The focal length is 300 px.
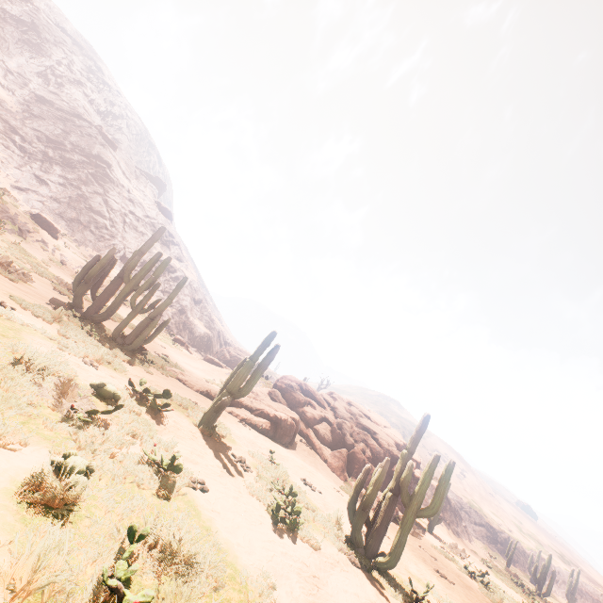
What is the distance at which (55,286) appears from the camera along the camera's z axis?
641 inches

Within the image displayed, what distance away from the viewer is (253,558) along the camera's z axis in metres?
4.36

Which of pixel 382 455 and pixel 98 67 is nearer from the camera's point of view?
pixel 382 455

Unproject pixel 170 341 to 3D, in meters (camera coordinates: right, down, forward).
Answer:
(-10.98, 3.35, 25.19)

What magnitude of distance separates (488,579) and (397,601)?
15757mm

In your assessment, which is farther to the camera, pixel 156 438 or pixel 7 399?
pixel 156 438

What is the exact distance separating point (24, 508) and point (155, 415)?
181 inches

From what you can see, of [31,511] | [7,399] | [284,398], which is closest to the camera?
[31,511]

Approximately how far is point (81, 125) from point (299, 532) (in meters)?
66.4

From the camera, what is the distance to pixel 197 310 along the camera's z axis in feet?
163

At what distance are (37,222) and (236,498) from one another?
95.2ft

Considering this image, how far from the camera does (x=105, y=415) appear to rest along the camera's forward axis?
5547mm

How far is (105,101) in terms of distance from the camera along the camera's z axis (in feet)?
213

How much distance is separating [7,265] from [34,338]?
7.69 meters

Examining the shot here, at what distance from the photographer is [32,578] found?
202 cm

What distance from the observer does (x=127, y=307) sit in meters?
25.8

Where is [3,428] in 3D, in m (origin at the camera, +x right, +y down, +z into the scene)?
(-3.37, 1.43, 3.40)

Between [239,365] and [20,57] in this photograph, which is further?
[20,57]

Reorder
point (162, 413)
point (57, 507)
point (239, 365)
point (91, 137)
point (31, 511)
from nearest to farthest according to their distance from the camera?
point (31, 511)
point (57, 507)
point (162, 413)
point (239, 365)
point (91, 137)

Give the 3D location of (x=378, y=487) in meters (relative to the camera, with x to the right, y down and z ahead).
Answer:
(1.87, 4.53, 7.35)

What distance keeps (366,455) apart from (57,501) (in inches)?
710

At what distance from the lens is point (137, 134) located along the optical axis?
7244 centimetres

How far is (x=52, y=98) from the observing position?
51562mm
